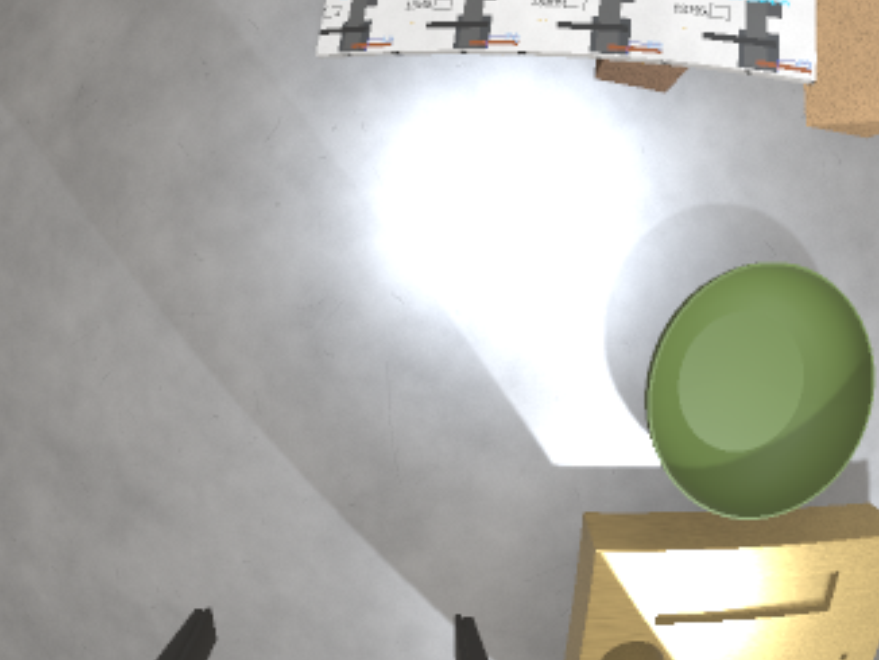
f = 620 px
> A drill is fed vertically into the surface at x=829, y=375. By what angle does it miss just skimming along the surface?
roughly 48 deg
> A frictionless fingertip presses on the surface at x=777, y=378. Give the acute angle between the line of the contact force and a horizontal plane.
roughly 90 deg
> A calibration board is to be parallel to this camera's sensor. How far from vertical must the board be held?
roughly 82 deg
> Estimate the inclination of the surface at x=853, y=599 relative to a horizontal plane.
roughly 0 deg
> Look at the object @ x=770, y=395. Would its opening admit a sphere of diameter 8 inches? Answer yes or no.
no
